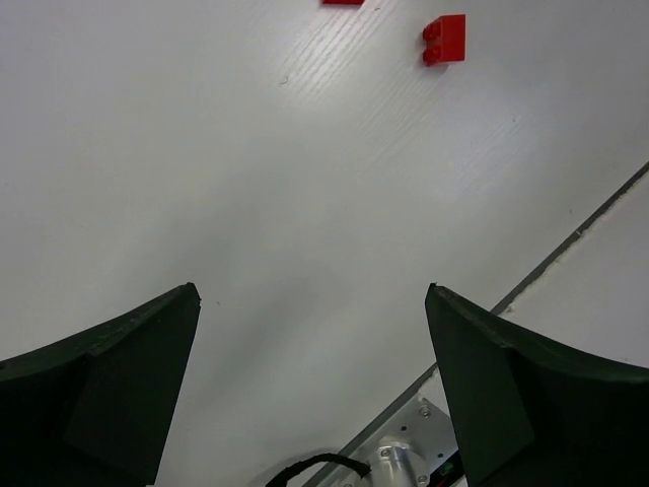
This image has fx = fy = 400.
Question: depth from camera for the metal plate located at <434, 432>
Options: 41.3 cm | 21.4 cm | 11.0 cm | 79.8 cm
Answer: 41.3 cm

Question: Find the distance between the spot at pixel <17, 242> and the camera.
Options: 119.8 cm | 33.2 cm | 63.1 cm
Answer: 33.2 cm

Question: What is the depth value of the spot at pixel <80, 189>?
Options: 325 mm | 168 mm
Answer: 325 mm

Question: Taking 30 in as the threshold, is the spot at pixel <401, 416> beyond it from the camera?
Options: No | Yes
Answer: No

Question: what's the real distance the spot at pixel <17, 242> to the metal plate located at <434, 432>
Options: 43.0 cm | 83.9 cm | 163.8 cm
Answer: 43.0 cm

